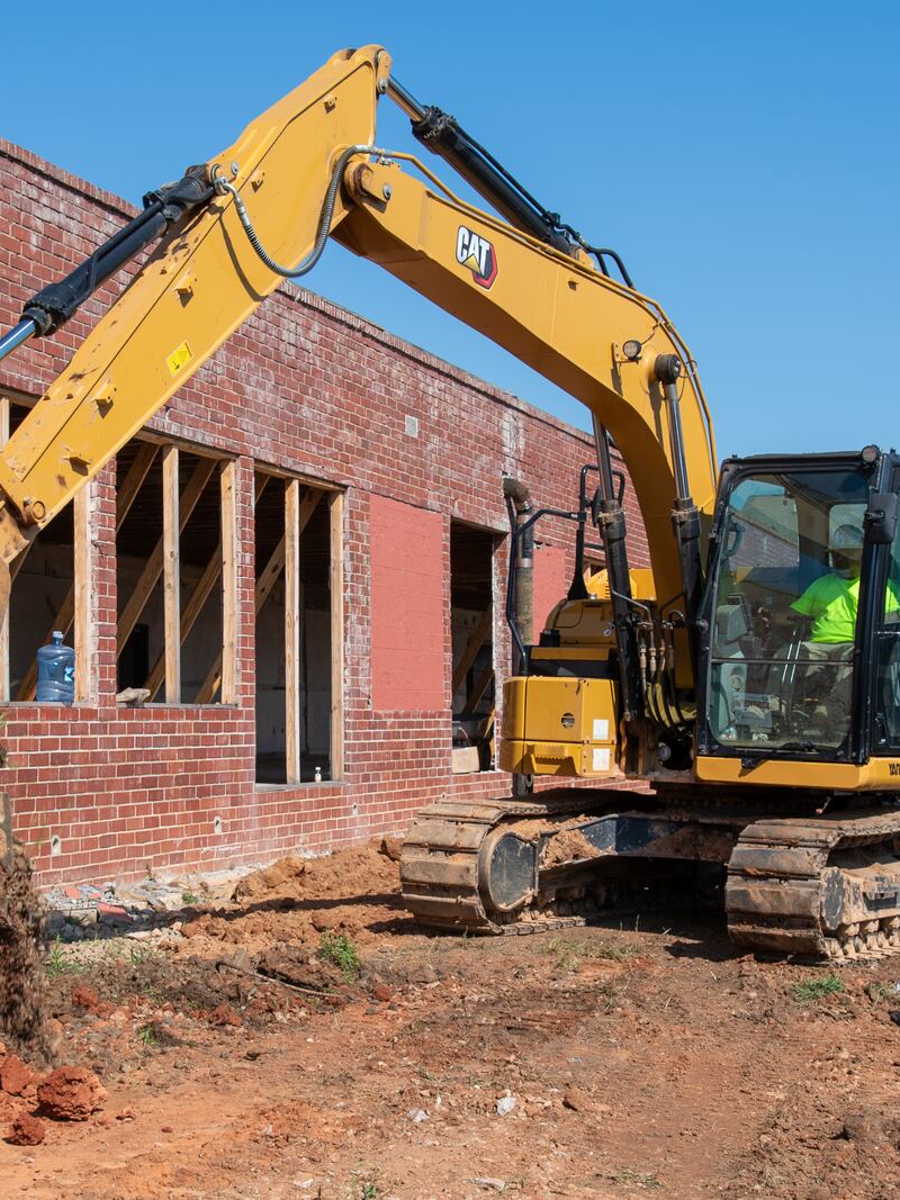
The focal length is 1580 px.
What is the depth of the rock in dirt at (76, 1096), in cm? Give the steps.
Edges: (37, 1094), (107, 1094)
Actual span ≈ 25.8 cm
Apparent span = 107 − 37 = 70 px
Depth = focal length × actual span / apparent span = 1580 × 25.8 / 70 = 582.3 cm
